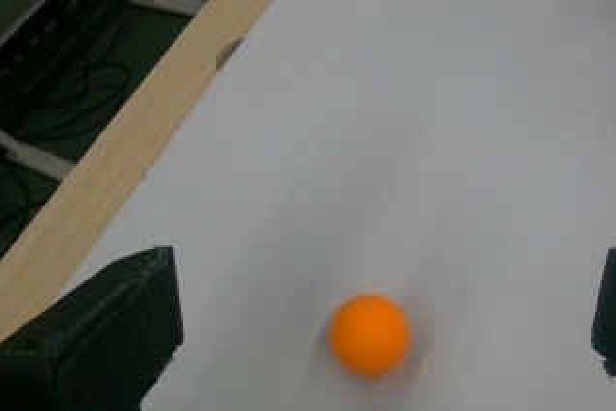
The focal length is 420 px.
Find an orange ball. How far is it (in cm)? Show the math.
Location: (371, 326)
Endpoints: (370, 295), (370, 374)
Size in pixels = 374 - 295 = 79 px
Actual size ≈ 3.9 cm
Distance = focal length · actual size / size in pixels = 420 · 3.9 / 79 = 20.7 cm
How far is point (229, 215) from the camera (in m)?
0.297
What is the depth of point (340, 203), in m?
0.282
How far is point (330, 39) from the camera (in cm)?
35.2
